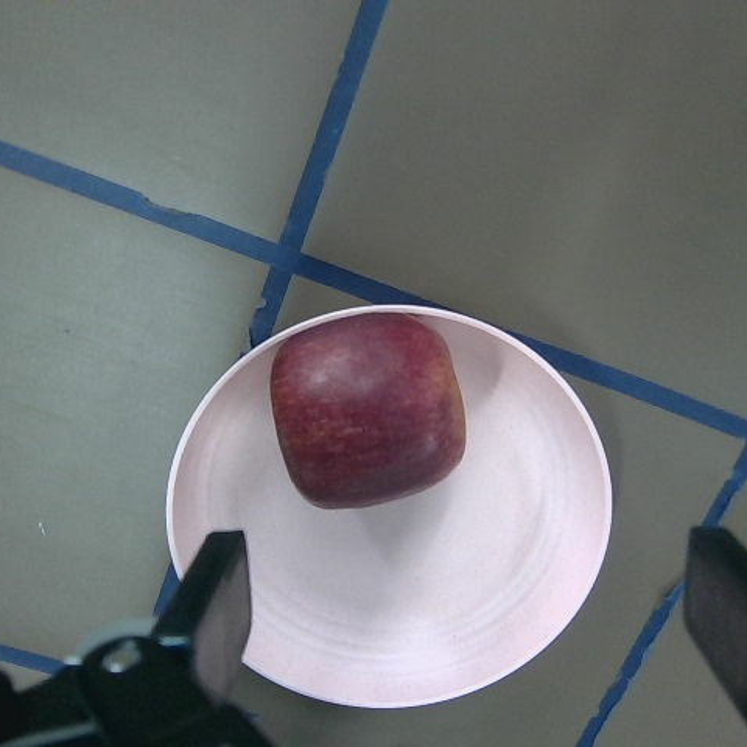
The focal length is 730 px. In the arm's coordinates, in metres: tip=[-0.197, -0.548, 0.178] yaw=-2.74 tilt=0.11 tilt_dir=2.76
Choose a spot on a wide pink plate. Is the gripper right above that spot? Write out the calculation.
Wide pink plate: at (411, 599)
Spot straight below the gripper: (429, 400)
Offset right in the image ≈ -0.005 m
Offset up in the image ≈ -0.127 m
Image right, in the arm's axes = (cos(yaw), sin(yaw)) = (cos(-2.74), sin(-2.74)) = (-0.920, -0.391)
Image up, in the arm's axes = (-sin(yaw), cos(yaw)) = (0.391, -0.920)
Move = offset right * image right + offset up * image up = -0.005 * (-0.920, -0.391) + (-0.127) * (0.391, -0.920) = (-0.045, 0.119) m
New position = tip + move = (-0.197, -0.548) + (-0.045, 0.119) = (-0.242, -0.429) m
Length of the move = sqrt((-0.045)^2 + 0.119^2) = 0.127 m
Lined up (within 0.02 m)? 0.127 >= 0.02, so no
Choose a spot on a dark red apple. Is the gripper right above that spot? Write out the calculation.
Dark red apple: at (363, 385)
Spot straight below the gripper: (429, 400)
Offset right in the image ≈ -0.023 m
Offset up in the image ≈ 0.007 m
Image right, in the arm's axes = (cos(yaw), sin(yaw)) = (cos(-2.74), sin(-2.74)) = (-0.920, -0.391)
Image up, in the arm's axes = (-sin(yaw), cos(yaw)) = (0.391, -0.920)
Move = offset right * image right + offset up * image up = -0.023 * (-0.920, -0.391) + 0.007 * (0.391, -0.920) = (0.024, 0.003) m
New position = tip + move = (-0.197, -0.548) + (0.024, 0.003) = (-0.173, -0.545) m
Length of the move = sqrt(0.024^2 + 0.003^2) = 0.024 m
Lined up (within 0.02 m)? 0.024 >= 0.02, so no
